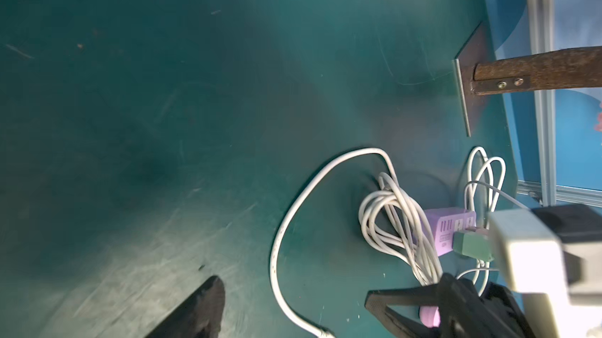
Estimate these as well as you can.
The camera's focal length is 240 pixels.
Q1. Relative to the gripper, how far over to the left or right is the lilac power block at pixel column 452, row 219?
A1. Roughly 16.5 centimeters right.

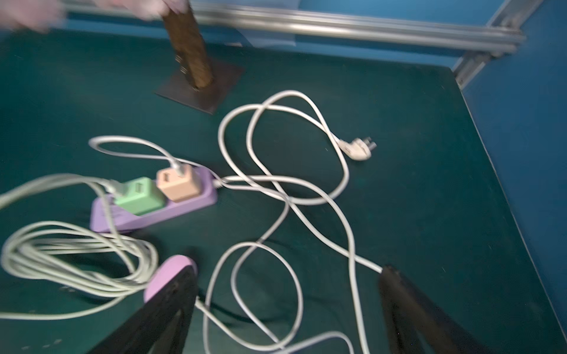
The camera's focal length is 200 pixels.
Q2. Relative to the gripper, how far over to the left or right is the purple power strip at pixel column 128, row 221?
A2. Roughly 22.7 centimeters left.

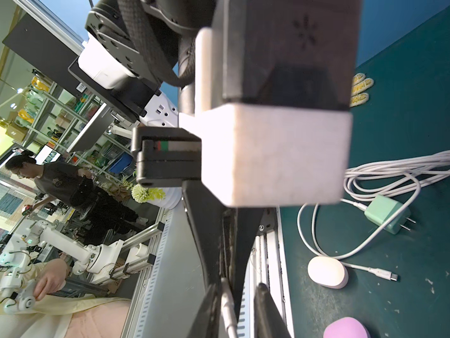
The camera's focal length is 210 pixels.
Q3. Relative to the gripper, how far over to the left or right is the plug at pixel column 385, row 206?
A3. Roughly 23.2 centimeters right.

